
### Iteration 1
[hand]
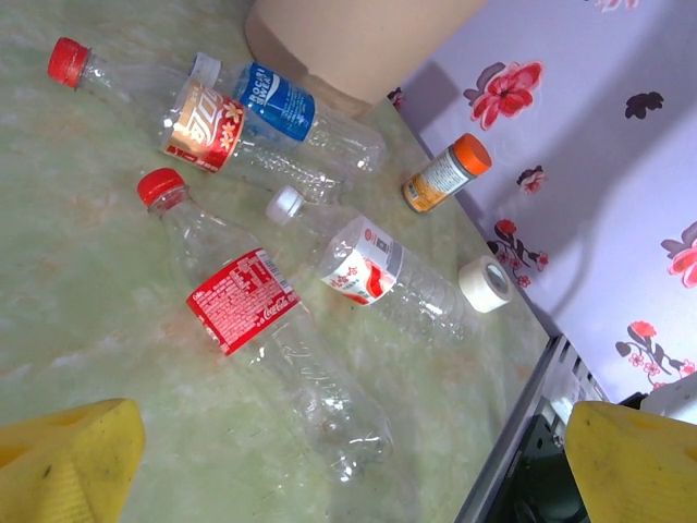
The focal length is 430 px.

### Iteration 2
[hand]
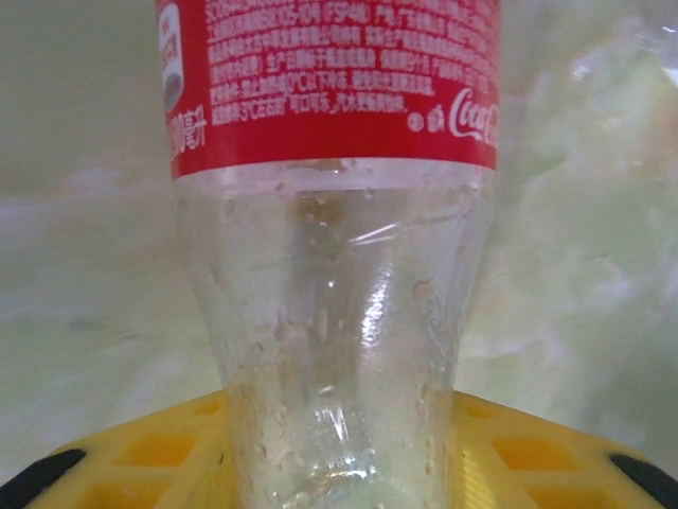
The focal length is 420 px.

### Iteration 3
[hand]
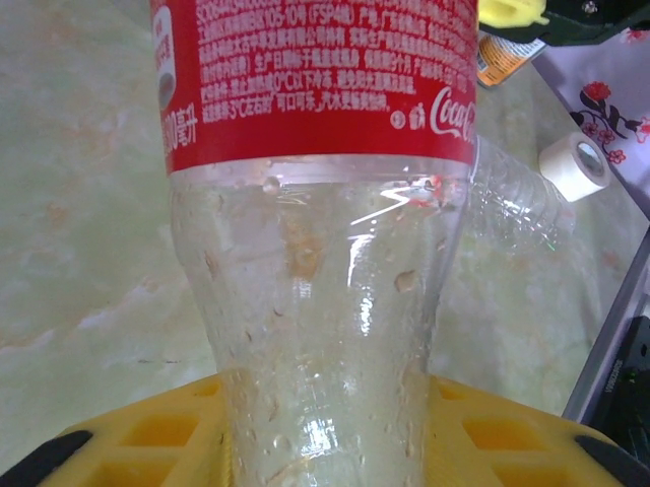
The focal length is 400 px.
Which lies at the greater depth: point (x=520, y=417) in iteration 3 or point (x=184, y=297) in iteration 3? Point (x=184, y=297) in iteration 3.
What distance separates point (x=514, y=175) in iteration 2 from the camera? 134 mm.
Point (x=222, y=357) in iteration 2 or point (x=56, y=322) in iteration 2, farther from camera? Point (x=56, y=322) in iteration 2.
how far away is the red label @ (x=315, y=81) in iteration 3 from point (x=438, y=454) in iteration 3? 60 mm.
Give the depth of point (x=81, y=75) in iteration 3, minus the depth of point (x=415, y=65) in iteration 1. -260 mm.
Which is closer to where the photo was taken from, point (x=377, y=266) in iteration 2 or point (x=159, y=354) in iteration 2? Point (x=377, y=266) in iteration 2.
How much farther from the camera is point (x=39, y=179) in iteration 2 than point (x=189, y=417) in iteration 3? 26 mm.
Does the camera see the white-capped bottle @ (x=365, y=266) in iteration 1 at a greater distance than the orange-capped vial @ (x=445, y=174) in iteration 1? No.
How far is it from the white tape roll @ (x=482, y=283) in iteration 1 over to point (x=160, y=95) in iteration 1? 400 mm.
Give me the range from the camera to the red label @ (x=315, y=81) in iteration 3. 55 mm.
